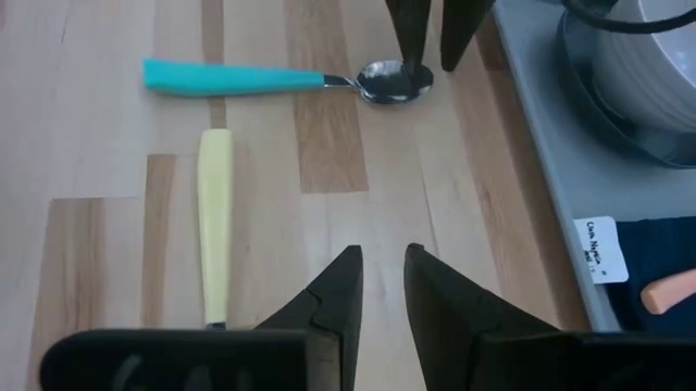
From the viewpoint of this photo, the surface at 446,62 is 10.8in away.
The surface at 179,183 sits 8.0in from the camera.
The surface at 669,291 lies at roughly 10.5in from the camera.
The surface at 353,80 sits 10.4in from the camera.
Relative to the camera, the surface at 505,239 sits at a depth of 10.3in.
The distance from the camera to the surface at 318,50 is 10.5in.
